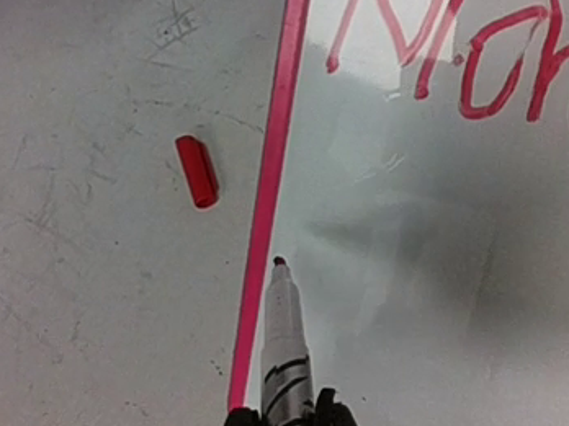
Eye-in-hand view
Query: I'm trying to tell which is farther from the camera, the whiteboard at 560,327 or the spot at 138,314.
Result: Probably the spot at 138,314.
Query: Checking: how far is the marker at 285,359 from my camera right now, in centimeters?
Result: 10.6 centimeters from the camera.
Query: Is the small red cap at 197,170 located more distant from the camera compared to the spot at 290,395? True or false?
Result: True.
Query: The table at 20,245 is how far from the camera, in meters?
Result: 0.295 meters.
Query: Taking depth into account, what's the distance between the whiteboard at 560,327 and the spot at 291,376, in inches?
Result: Around 3.5 inches.
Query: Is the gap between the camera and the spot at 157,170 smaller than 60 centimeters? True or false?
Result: True.
